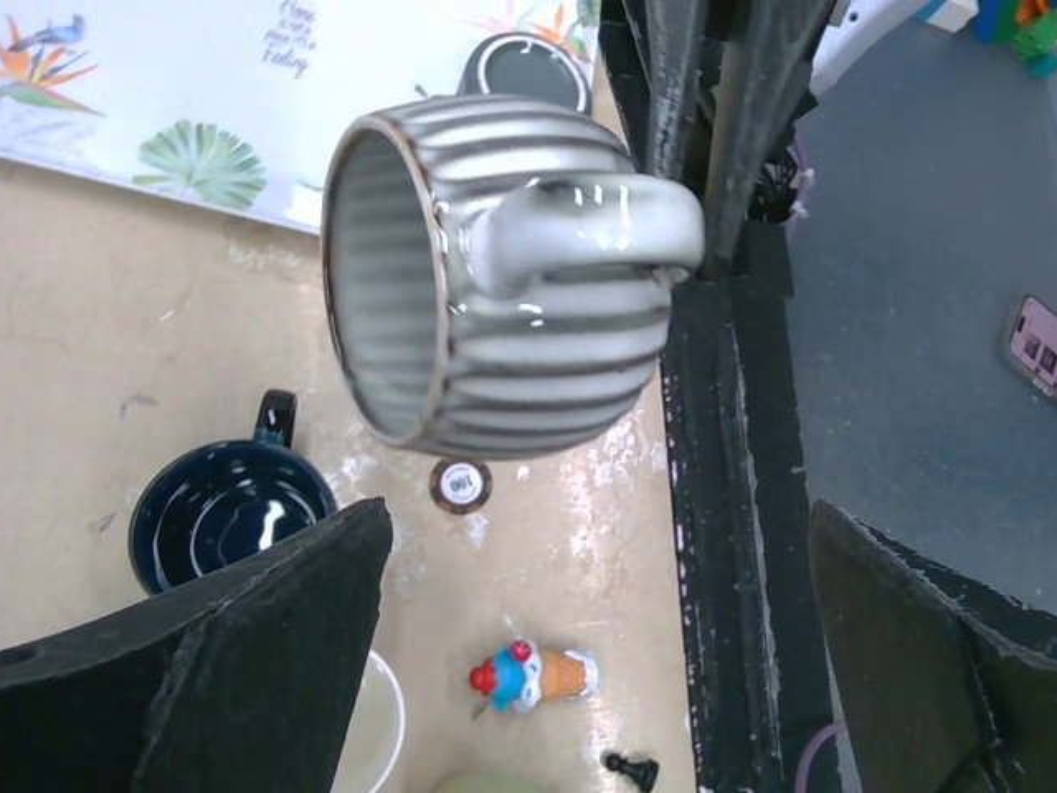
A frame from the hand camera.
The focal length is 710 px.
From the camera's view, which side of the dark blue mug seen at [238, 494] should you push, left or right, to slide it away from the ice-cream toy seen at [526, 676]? right
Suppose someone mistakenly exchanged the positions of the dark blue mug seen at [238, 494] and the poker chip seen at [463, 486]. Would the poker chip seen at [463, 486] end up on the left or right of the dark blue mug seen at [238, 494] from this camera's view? left
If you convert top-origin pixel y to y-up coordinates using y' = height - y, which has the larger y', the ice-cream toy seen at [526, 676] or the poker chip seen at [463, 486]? the poker chip
